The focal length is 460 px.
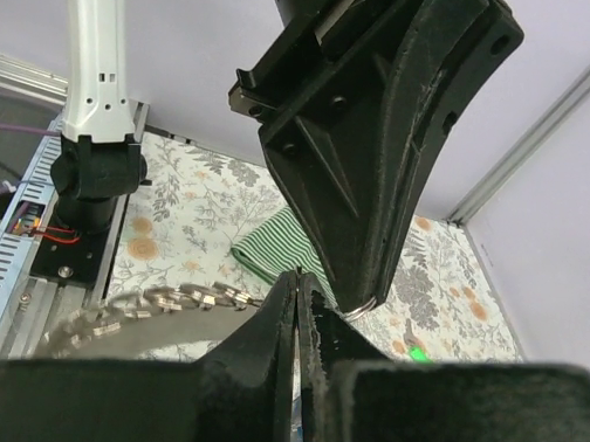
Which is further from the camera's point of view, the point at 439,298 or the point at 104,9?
the point at 439,298

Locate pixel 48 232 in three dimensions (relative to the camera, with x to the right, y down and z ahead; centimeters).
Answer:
(-29.5, 1.3, 54.9)

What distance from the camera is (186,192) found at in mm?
715

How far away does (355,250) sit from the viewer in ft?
0.568

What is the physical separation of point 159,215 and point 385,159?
0.545 m

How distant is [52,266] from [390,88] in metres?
0.492

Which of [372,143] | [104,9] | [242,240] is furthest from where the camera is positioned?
[242,240]

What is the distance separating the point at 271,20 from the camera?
0.728m

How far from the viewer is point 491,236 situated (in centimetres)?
98.9

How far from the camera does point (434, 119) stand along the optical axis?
0.171 metres

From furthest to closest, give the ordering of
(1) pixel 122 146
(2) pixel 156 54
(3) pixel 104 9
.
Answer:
(2) pixel 156 54 → (1) pixel 122 146 → (3) pixel 104 9

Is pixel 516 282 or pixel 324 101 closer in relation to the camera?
pixel 324 101

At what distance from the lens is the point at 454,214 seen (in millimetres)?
1077

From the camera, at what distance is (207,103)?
0.824m

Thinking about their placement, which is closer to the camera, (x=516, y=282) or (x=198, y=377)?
(x=198, y=377)

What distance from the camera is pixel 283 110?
18.7 cm

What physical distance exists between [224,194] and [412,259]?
37.3 centimetres

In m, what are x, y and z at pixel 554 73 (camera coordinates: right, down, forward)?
(0.480, -0.274, 0.835)

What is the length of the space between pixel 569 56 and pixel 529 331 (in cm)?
50.8

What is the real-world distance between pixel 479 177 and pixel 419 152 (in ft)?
2.992

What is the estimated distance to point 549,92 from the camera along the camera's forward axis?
2.840 feet

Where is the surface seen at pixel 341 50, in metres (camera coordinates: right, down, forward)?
(0.017, -0.062, 0.166)

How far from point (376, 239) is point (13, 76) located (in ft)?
2.505
